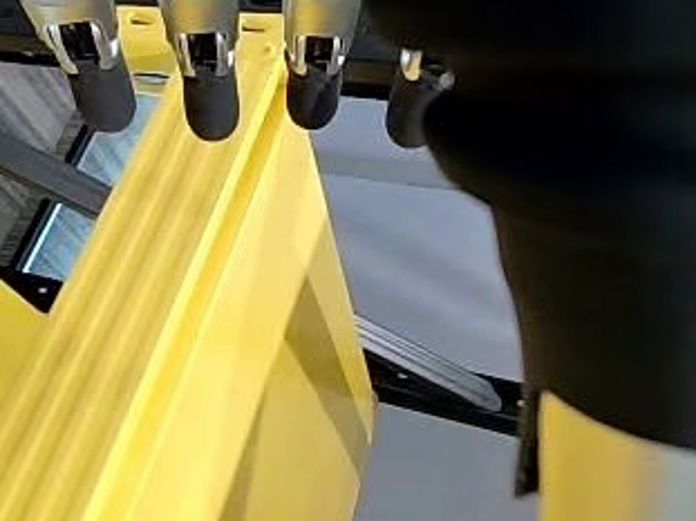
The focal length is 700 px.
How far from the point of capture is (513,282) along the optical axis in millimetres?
67

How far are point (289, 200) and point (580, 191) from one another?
0.825ft

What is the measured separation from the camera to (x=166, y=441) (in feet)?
0.719

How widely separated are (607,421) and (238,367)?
0.221 meters

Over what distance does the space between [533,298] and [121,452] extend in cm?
17.3

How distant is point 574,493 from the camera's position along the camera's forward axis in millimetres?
71

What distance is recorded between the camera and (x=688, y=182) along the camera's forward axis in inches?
2.06

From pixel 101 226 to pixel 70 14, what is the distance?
5.16 inches

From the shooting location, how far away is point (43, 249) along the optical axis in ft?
3.053

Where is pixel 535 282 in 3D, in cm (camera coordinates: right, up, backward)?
(1.6, -0.2, -6.4)

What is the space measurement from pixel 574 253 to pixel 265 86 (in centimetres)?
23.5

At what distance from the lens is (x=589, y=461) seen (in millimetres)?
68

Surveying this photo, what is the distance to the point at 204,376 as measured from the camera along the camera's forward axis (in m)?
0.243

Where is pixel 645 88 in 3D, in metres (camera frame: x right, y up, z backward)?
(0.020, 0.012, -0.052)

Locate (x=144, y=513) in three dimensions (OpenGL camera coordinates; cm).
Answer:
(-6.4, -8.0, -21.2)

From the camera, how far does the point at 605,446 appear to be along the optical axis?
6.6cm

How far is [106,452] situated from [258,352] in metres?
0.102

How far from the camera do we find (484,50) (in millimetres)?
57
